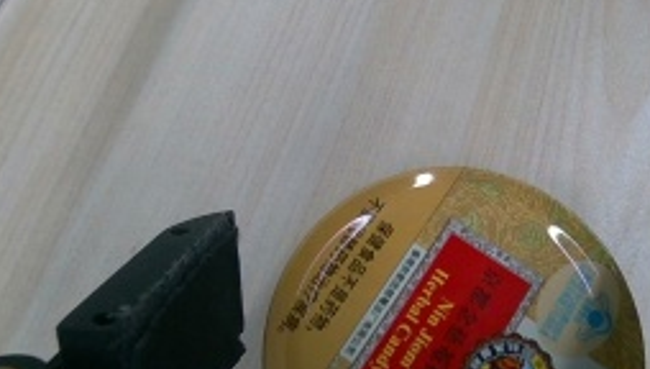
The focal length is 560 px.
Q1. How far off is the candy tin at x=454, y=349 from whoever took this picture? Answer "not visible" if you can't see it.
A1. 4 inches

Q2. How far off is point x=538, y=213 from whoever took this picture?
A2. 4 inches

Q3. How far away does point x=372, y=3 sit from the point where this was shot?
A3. 6 inches

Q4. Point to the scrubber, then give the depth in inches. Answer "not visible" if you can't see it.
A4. not visible

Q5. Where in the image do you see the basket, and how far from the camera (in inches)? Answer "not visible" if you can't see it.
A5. not visible

